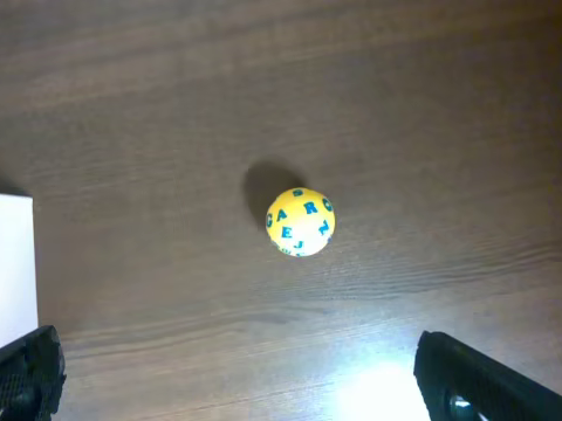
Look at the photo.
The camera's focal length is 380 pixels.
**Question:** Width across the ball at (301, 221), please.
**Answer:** around 6.3 centimeters

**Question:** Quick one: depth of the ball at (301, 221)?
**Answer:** around 34.2 centimeters

